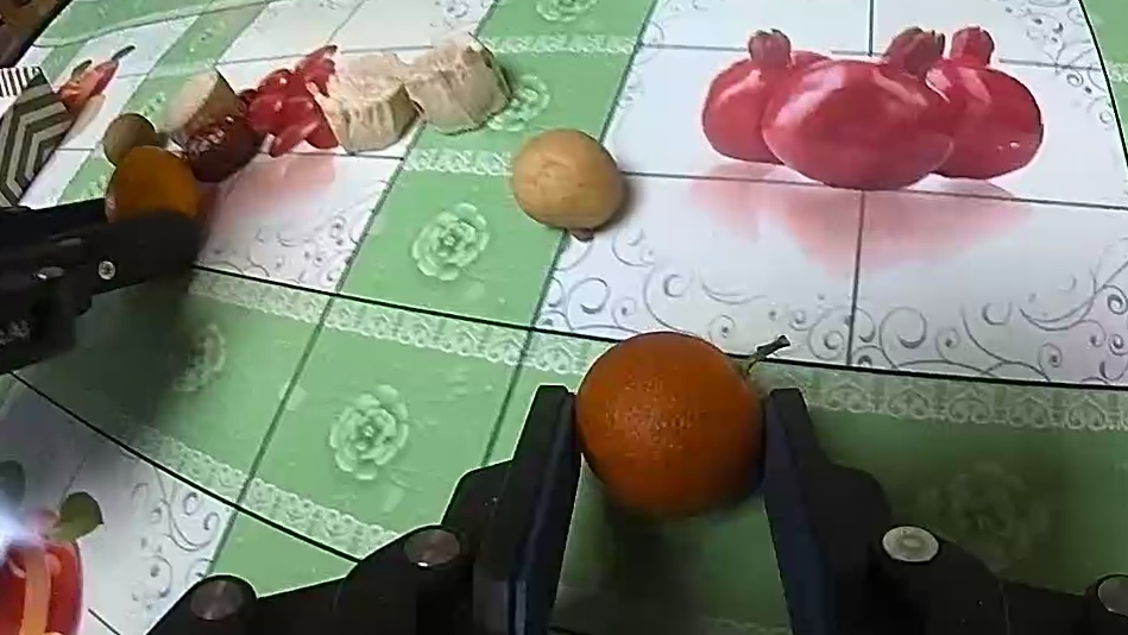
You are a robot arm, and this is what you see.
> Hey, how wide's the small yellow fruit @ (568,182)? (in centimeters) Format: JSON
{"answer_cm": 2.6}
